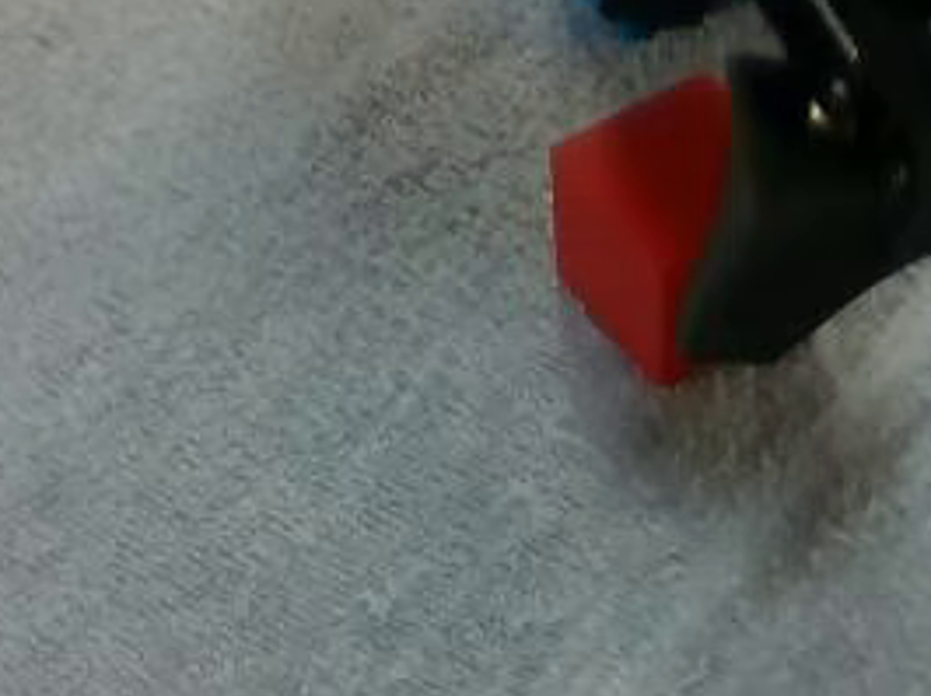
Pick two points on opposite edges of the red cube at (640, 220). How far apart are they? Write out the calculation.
Physical size ≈ 5.2 cm
Edge pixels: (640, 103), (640, 372)
Size in pixels = 372 − 103 = 269 px
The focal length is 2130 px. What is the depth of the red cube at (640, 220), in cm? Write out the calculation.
Depth = focal length × physical size ÷ size in pixels = 2130 × 5.2 ÷ 269 = 41.2 cm
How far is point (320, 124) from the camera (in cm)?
46.9
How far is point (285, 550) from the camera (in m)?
0.409
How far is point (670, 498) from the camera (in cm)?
41.5
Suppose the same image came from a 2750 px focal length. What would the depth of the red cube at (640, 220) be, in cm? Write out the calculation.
Depth = focal length × physical size ÷ size in pixels = 2750 × 5.2 ÷ 269 = 53.2 cm
